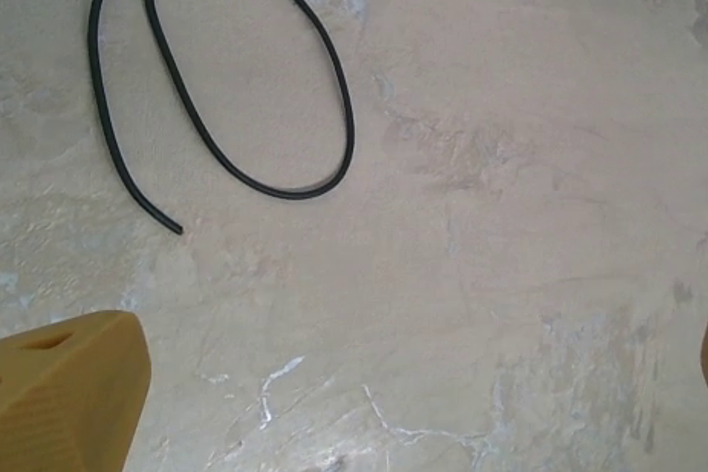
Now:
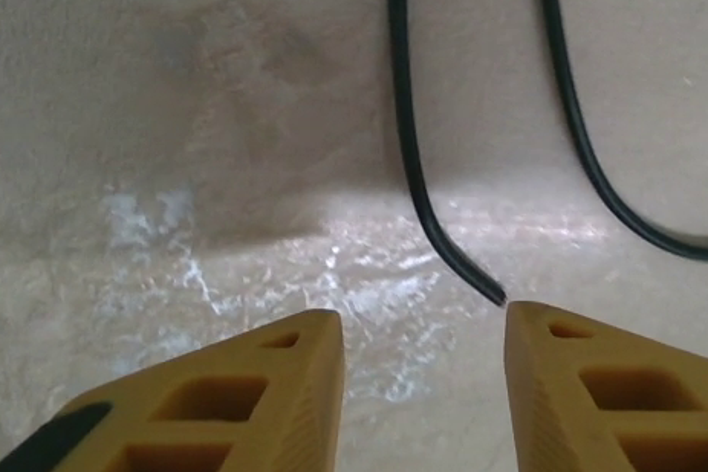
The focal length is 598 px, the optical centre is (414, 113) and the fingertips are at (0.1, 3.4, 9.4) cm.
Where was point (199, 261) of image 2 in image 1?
out of view
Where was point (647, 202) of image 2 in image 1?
[254, 172]
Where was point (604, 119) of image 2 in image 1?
[217, 129]
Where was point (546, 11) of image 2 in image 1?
[173, 76]
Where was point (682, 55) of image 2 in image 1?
[248, 95]
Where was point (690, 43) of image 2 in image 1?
[250, 89]
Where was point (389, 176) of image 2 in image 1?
[103, 162]
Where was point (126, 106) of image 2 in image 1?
out of view
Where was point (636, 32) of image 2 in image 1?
[222, 84]
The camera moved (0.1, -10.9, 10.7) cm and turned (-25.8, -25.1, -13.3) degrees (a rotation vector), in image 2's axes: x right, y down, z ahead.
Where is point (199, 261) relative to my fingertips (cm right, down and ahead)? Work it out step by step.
Match in image 1: out of view, so can't triangulate
Estimated depth: about 11.0 cm
Right of the camera = (x - centre x) * depth / focal length = (199 - 414) * 11.0 / 598 = -4.0 cm
Down from the camera = (y - centre y) * depth / focal length = (261 - 113) * 11.0 / 598 = 2.7 cm
Offset = (right, down, depth) - fingertips = (-4.0, 2.7, 11.0) - (0.1, 3.4, 9.4) = (-4.1, -0.7, 1.6) cm
Between the fingers? no
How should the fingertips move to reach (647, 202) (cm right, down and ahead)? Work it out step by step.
Match in image 1: (254, 172)
Lens distortion: small
Corrected for the turn = (254, 172) rotated by (25.8, 25.1, 13.3) degrees = (545, -116)
Shift in y = -116 - 202 = -318 px
Pixels from centre = -116 - 113 = -229 px
Depth = (focal length * move down - pixels from centre * move ahead) / shift = (598 * (-10.9) - (-229) * 10.7) / (-318) = (-6518.2 - (-2450.3)) / (-318) = -4067.9 / (-318) = 12.8 cm
Right of the camera = (x - centre x) * depth / focal length = (647 - 414) * 12.8 / 598 = 5.0 cm
Down from the camera = (y - centre y) * depth / focal length = (202 - 113) * 12.8 / 598 = 1.9 cm
Offset = (right, down, depth) - fingertips = (5.0, 1.9, 12.8) - (0.1, 3.4, 9.4) = (4.9, -1.5, 3.4) cm
Between the fingers? no
